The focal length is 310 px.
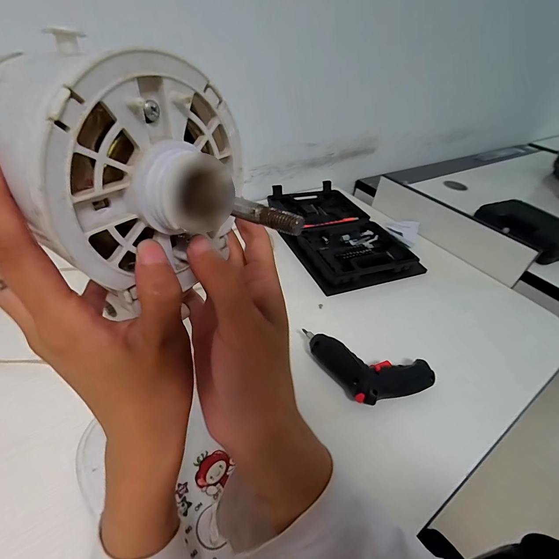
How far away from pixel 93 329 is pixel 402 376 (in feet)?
1.302

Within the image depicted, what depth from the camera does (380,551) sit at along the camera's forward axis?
0.180 meters

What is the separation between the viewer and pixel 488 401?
2.098 ft

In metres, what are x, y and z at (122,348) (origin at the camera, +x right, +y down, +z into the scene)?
(-0.072, 0.032, 0.142)

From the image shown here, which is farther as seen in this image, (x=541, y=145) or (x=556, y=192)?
(x=541, y=145)

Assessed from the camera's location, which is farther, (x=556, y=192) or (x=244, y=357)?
(x=556, y=192)

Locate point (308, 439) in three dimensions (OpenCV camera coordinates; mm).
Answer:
(16, 88, 172)

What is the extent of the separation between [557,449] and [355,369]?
143.5cm

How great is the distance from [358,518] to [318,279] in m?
0.443

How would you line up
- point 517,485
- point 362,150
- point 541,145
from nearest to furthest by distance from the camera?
point 362,150, point 517,485, point 541,145

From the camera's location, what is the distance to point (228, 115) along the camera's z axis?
6.26 inches

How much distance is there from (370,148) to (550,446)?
1389mm

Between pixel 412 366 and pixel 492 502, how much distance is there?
1404 mm

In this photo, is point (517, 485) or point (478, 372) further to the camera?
point (517, 485)

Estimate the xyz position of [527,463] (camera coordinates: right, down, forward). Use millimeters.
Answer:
(1022, 759, 1279)

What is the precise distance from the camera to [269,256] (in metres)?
0.189

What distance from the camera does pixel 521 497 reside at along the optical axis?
128.1 cm

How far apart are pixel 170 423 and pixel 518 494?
1746mm

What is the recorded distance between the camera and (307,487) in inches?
6.60

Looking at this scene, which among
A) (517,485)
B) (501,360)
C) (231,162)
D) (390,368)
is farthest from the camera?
(517,485)

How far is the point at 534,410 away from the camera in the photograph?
4.177ft

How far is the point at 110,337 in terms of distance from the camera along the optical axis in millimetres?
141

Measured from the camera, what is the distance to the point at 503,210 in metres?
0.817
